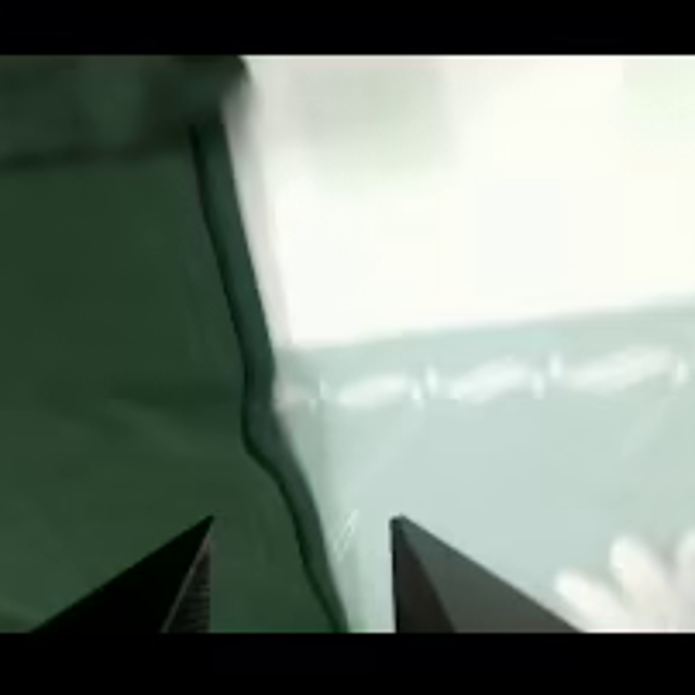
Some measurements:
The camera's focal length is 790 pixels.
Calculate the distance from the spot at (517, 521) to the spot at (111, 335).
[1] 0.046 metres
[2] 0.085 metres
[3] 0.158 metres
[4] 0.293 metres
3

depth from camera for the spot at (39, 108)
[1] 0.144 metres
[2] 0.044 metres
[3] 0.080 metres
[4] 0.259 metres
4

Tell me if the spot at (170, 352) is farther away than the spot at (555, 314).
[1] Yes
[2] No
1

In this picture, how far from the camera is the spot at (111, 335)?
[1] 0.468 metres
[2] 0.288 metres
[3] 0.761 metres
[4] 0.177 metres
2

Give me the range from the camera to the spot at (517, 521).
[1] 0.178 metres
[2] 0.257 metres
2

Tell me the distance between the camera and the spot at (679, 569).
[1] 0.126 metres
[2] 0.246 metres
[3] 0.064 metres
2

What is the distance between the camera and the spot at (36, 94)?
[1] 0.258 metres
[2] 0.523 metres
[3] 0.127 metres
1

